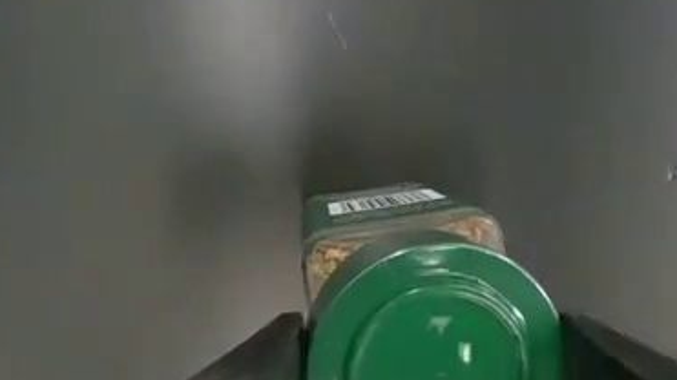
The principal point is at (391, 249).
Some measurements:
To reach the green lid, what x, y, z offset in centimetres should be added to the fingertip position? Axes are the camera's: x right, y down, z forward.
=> (-0.3, -0.5, -1.5)
